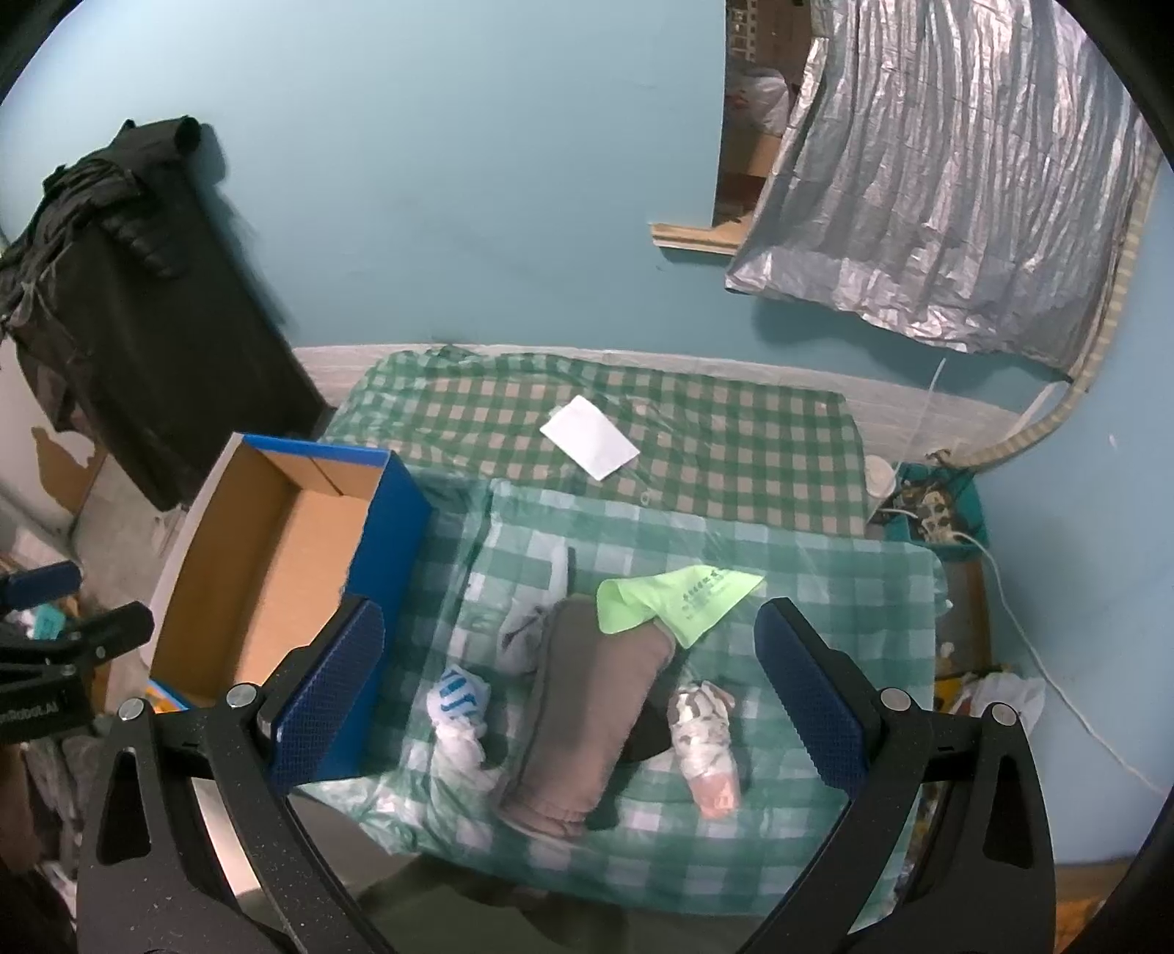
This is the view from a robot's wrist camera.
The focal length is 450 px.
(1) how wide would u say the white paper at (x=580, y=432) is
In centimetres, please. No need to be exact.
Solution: 11 cm
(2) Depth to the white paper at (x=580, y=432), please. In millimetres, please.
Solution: 926 mm
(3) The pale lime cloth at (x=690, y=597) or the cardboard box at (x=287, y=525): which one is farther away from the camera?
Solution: The cardboard box
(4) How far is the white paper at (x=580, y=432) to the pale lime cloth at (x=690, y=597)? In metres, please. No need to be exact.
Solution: 0.58 m
